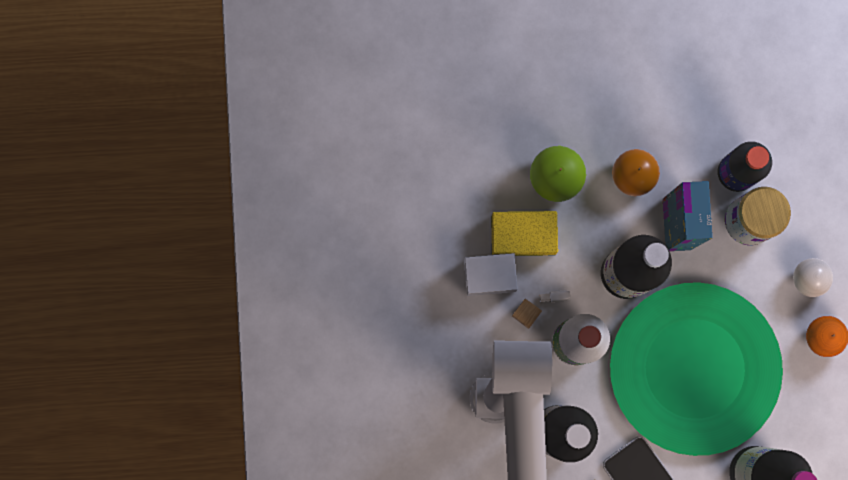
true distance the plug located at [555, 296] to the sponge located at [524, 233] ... 0.10 m
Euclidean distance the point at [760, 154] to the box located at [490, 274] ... 0.42 m
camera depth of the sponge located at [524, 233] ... 2.24 m
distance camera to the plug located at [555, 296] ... 2.26 m
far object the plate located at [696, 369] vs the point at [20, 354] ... the point at [20, 354]
